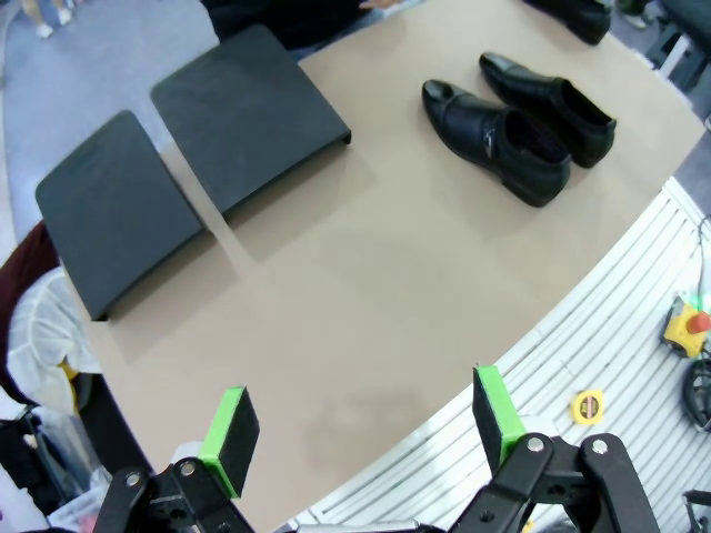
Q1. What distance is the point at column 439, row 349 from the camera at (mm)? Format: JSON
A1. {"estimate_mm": 506}

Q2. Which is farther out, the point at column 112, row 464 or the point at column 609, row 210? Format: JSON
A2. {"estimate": "point at column 112, row 464"}

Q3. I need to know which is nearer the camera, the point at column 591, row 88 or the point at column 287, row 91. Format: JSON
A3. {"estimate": "point at column 287, row 91"}

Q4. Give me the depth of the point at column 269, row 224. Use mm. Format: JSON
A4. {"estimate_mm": 569}

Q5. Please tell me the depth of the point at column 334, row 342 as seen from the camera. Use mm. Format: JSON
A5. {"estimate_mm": 516}

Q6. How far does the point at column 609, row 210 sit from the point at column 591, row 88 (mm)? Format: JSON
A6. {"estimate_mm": 267}

